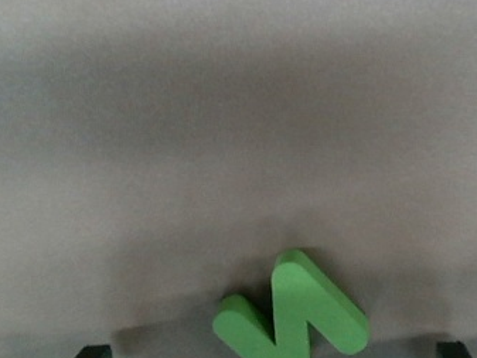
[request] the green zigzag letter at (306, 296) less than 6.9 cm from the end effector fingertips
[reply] yes
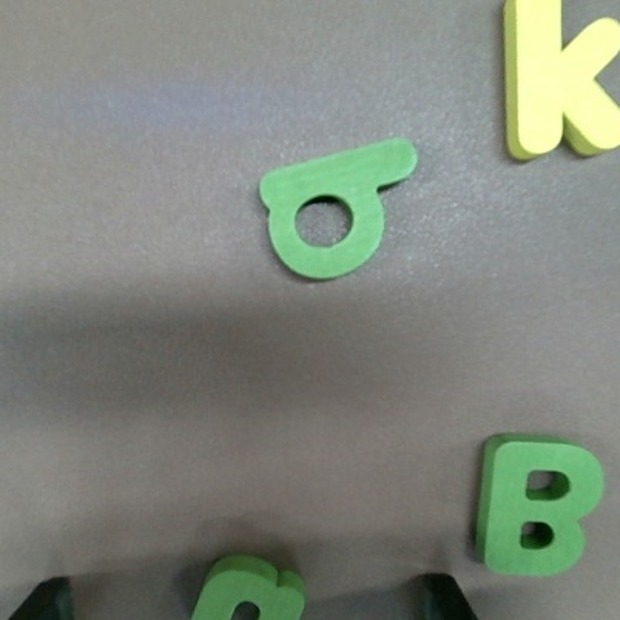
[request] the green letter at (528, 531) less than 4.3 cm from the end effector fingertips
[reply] no
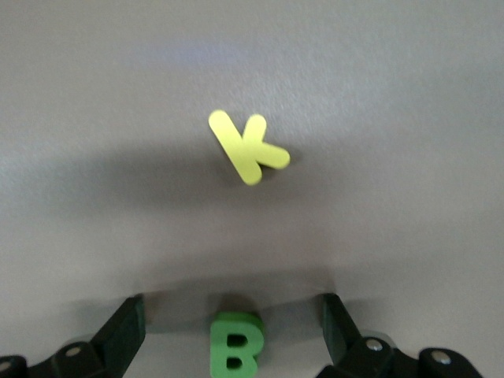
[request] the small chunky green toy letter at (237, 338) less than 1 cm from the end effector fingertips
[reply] no
